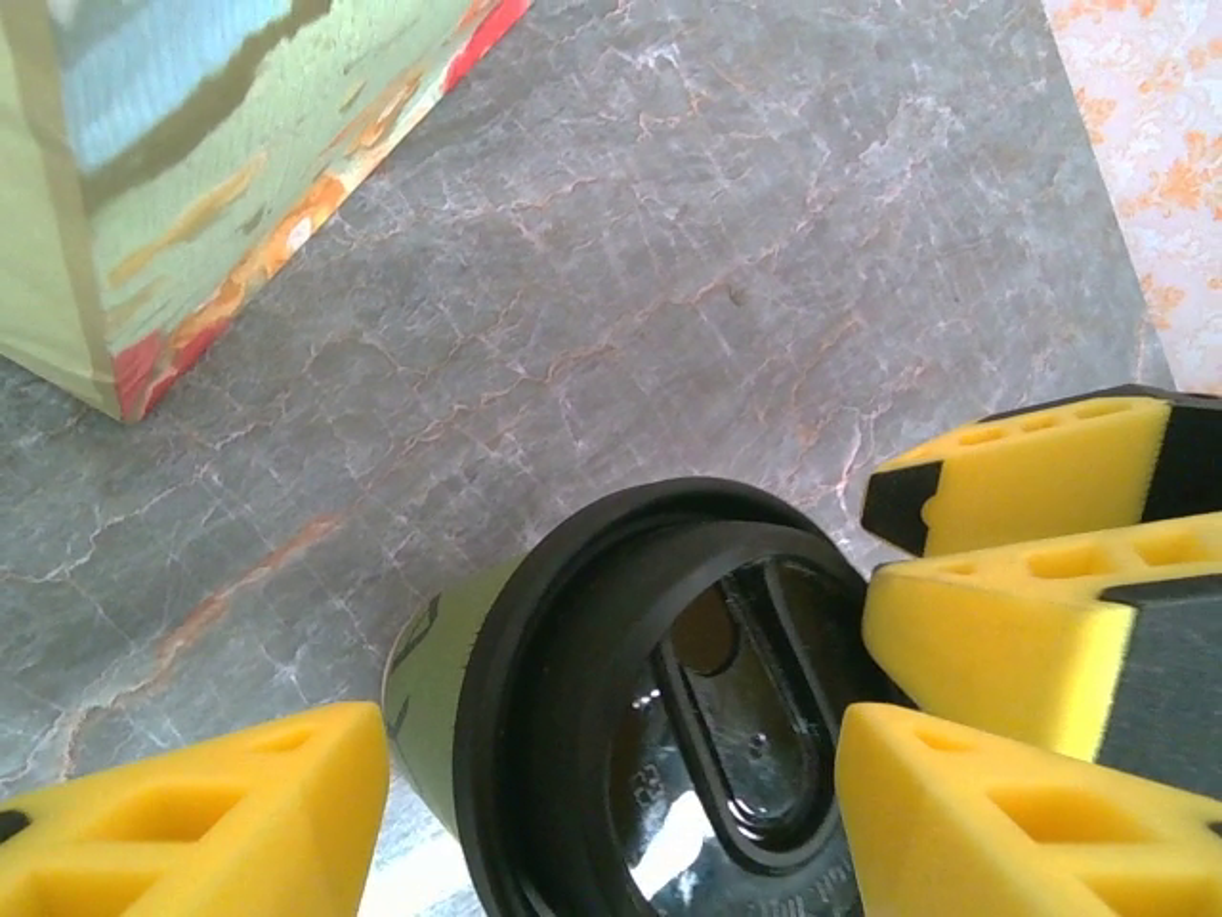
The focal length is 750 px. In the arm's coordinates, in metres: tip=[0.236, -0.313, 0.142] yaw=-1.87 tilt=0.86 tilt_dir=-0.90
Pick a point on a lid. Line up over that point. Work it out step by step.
Lid: at (650, 707)
Spot straight below the gripper: (581, 732)
Error right in the picture: about 0.013 m
Error up in the picture: about 0.003 m
Picture right, in the arm's axes = (cos(yaw), sin(yaw)) = (cos(-1.87), sin(-1.87)) = (-0.295, -0.956)
Picture up, in the arm's axes = (-sin(yaw), cos(yaw)) = (0.956, -0.295)
Move = error right * picture right + error up * picture up = 0.013 * (-0.295, -0.956) + 0.003 * (0.956, -0.295) = (-0.001, -0.013) m
Goal = tip + move = (0.236, -0.313) + (-0.001, -0.013) = (0.235, -0.326) m
Distance to move = sqrt((-0.001)^2 + (-0.013)^2) = 0.013 m
Lined up already (within 0.02 m)? 0.013 < 0.02, so yes
